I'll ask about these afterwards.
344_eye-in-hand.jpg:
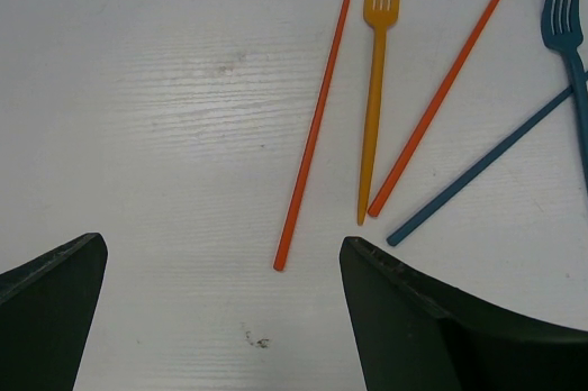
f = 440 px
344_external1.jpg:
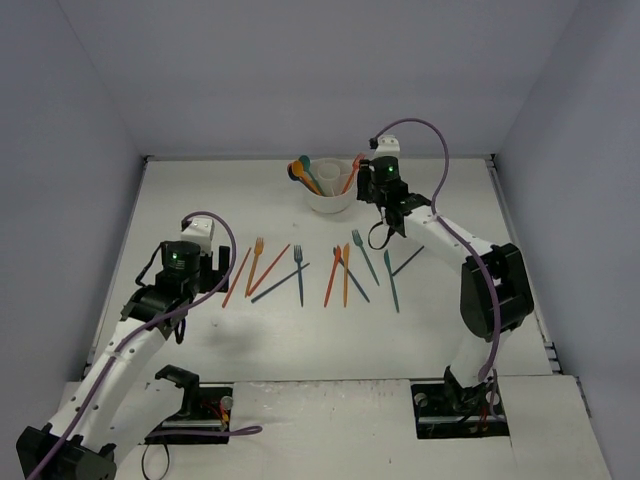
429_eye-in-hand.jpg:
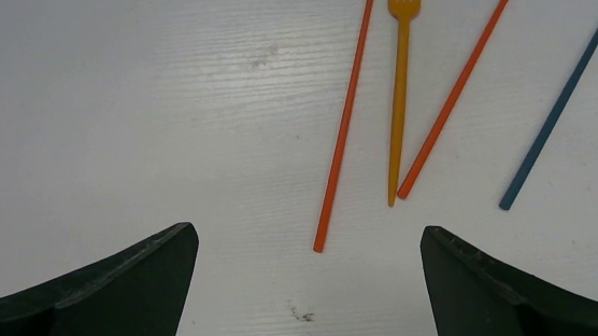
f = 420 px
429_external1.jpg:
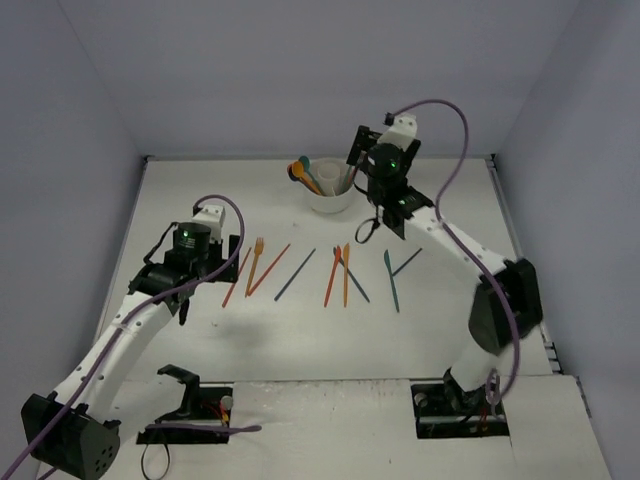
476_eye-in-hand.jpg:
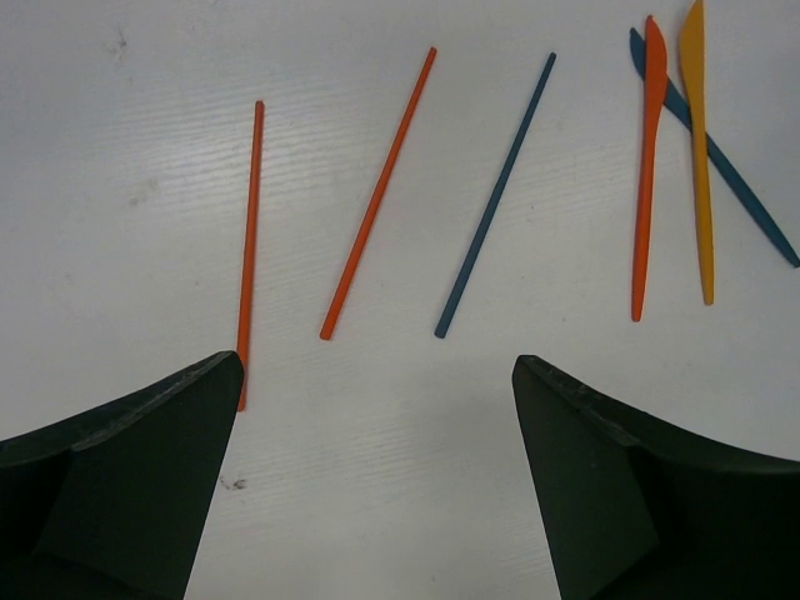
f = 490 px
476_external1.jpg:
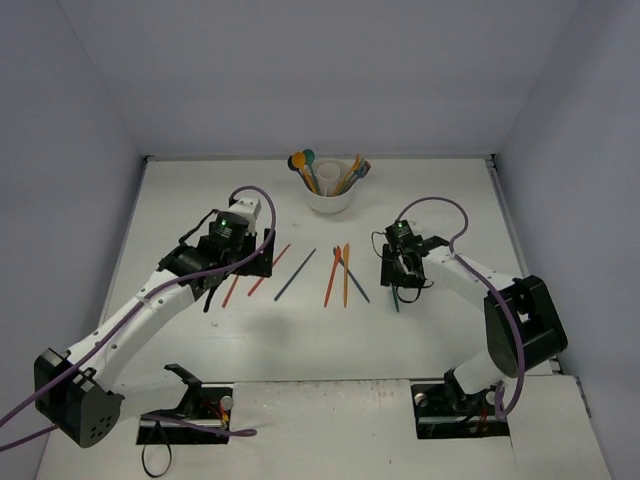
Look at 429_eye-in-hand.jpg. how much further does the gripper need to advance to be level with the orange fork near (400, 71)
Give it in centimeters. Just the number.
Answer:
16.3
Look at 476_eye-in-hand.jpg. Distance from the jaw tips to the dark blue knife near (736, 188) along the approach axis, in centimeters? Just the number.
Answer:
17.6
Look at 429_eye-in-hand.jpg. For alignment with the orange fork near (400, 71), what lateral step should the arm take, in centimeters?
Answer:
right 5.7
